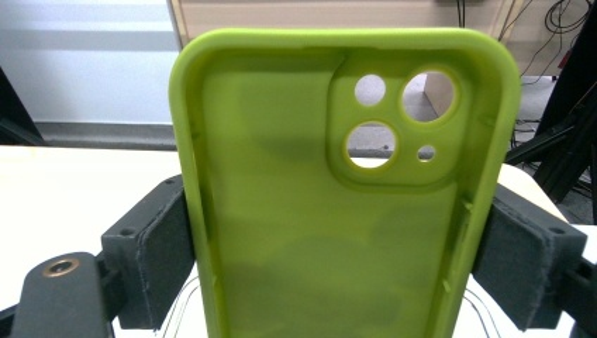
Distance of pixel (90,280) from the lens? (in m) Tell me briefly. The camera is separated from pixel (90,280) by 0.057 m.
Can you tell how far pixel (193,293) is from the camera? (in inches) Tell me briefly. Pixel (193,293) is at a depth of 7.1 in.
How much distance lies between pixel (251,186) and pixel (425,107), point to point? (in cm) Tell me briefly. The estimated distance from pixel (425,107) to pixel (251,186) is 175.5 cm.
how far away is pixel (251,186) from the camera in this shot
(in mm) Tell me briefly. In this image, the depth of pixel (251,186) is roughly 85 mm.
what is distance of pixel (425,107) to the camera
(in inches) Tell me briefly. The distance between the lens and pixel (425,107) is 65.1 in.
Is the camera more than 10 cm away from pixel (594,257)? Yes
